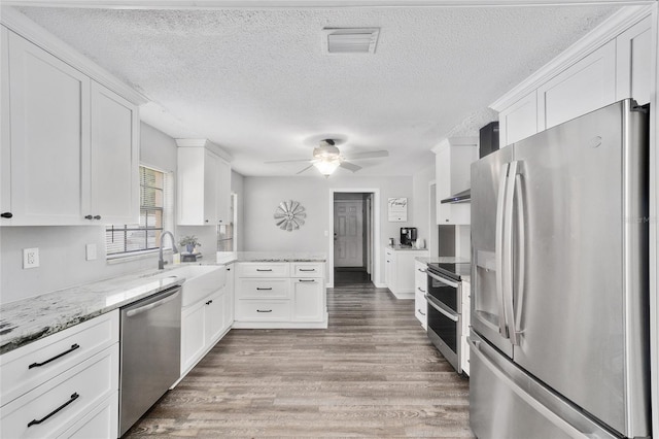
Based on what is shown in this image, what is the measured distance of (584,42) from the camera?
1577 mm

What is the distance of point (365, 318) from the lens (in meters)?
4.23

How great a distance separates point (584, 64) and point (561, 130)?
0.79m

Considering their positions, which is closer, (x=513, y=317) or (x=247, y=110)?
(x=513, y=317)

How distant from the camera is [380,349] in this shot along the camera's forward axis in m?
3.19

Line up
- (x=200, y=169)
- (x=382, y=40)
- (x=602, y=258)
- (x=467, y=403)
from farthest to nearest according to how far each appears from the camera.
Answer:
(x=200, y=169)
(x=467, y=403)
(x=382, y=40)
(x=602, y=258)

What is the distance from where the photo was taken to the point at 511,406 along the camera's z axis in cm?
147

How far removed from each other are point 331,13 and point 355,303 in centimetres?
438

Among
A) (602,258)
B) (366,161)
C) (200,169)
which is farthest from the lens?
(366,161)

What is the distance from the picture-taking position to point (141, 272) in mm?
2795

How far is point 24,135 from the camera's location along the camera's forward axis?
146cm

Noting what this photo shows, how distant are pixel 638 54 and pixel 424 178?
4526mm

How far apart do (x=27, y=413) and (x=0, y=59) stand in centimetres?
153

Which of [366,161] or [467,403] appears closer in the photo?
[467,403]

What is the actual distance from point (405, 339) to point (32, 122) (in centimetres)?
358

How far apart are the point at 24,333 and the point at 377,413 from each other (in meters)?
2.03

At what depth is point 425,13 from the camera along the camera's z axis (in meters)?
1.42

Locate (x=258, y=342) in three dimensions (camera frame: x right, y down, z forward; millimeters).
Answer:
(-789, 1377, 3400)

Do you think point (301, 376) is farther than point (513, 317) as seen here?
Yes

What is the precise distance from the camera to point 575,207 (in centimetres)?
114

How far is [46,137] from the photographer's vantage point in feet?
5.18

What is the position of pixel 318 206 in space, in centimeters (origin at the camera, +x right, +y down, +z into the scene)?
(-23, -27, 642)

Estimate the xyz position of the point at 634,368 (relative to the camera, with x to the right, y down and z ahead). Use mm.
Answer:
(976, 476, 972)
